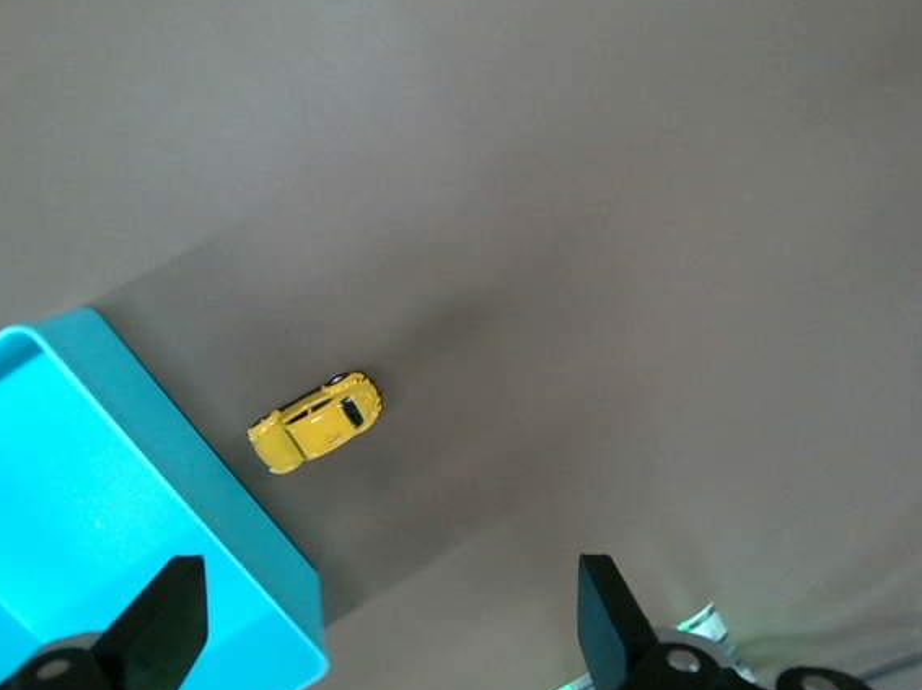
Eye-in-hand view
(1) If the robot was trying to centre the turquoise bin at (x=61, y=479), did its aim overshoot to the left?
Solution: no
(2) When laying out callouts, which side of the yellow beetle car, right or left, is farther from the gripper?
Solution: left
(3) To push the yellow beetle car toward the gripper, which side of it should your hand go on, right or left, as seen from the camera?
Solution: left
